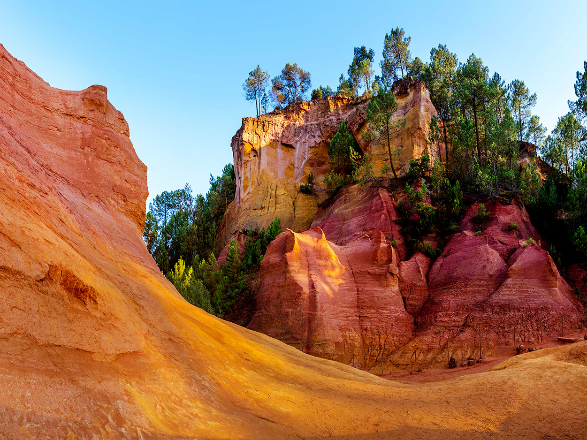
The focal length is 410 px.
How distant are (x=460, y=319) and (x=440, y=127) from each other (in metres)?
20.0

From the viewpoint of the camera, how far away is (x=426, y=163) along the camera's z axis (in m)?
31.9

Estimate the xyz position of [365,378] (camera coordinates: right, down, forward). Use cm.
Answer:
(222, 492, 1286)

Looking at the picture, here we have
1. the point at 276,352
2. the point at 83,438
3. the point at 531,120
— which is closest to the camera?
the point at 83,438

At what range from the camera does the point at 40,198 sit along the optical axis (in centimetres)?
745

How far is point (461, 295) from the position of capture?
21.9 metres

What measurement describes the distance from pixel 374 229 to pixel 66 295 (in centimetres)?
2373

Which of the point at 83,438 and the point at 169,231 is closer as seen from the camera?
the point at 83,438

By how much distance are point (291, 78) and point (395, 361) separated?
1731 inches

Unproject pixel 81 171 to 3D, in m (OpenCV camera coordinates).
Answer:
(-6.63, -1.52, 12.55)

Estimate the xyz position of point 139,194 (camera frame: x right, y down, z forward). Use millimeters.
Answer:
(-5628, -920, 14778)

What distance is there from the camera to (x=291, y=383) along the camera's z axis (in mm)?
9877

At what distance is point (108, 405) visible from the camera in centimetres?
491

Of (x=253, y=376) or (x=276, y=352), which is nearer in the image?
(x=253, y=376)

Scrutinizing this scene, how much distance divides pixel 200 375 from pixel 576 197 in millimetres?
28515

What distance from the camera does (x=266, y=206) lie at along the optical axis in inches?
1610

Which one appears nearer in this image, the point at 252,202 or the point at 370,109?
the point at 370,109

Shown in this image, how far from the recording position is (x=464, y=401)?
31.9 ft

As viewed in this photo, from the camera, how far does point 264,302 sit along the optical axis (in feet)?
75.3

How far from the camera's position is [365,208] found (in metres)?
29.7

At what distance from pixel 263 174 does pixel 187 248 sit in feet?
39.2

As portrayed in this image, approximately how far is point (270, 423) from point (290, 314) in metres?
14.5

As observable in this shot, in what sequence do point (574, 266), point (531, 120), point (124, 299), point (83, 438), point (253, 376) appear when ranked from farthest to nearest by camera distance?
point (531, 120), point (574, 266), point (253, 376), point (124, 299), point (83, 438)
